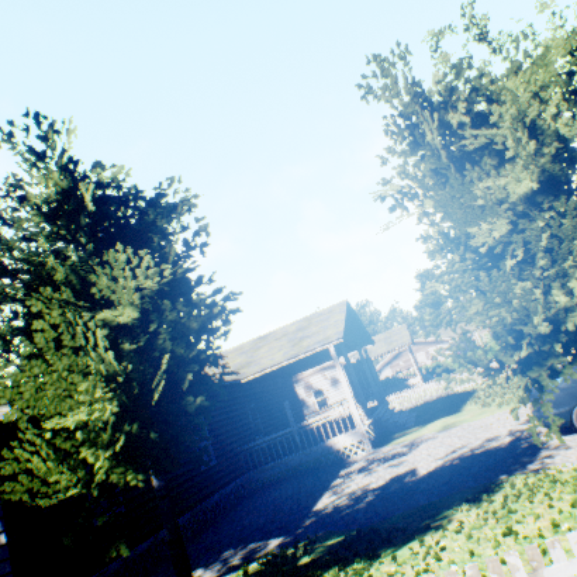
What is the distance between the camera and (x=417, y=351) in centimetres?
5941

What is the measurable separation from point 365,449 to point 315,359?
5.80 metres

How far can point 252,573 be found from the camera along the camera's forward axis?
28.6 feet

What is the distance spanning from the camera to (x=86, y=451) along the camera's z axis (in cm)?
639

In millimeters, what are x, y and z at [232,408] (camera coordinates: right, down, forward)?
(-2161, 4916, 19714)

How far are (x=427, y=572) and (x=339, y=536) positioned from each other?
10.3 ft

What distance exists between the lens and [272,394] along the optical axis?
24556mm

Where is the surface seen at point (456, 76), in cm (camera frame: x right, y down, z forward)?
(255, -321, 630)

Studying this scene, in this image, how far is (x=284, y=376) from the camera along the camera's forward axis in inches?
1045

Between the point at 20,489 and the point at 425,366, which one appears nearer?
the point at 20,489

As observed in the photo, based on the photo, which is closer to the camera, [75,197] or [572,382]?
[75,197]

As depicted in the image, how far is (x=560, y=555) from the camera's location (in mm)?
4155

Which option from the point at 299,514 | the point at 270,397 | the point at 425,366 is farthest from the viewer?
the point at 425,366

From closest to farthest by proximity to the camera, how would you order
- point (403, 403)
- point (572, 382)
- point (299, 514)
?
1. point (572, 382)
2. point (299, 514)
3. point (403, 403)

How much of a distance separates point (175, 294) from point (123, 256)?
1.16m

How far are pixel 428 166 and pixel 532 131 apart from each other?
1.53 meters

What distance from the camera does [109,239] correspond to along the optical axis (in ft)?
26.0

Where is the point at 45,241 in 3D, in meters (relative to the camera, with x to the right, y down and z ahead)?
(-3.60, -0.75, 7.34)

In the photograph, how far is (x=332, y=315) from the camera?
69.8 feet

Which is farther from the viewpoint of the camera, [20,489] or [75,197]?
[75,197]

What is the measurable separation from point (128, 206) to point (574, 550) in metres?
7.83

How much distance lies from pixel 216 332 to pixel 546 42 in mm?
26721

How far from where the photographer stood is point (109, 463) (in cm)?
658
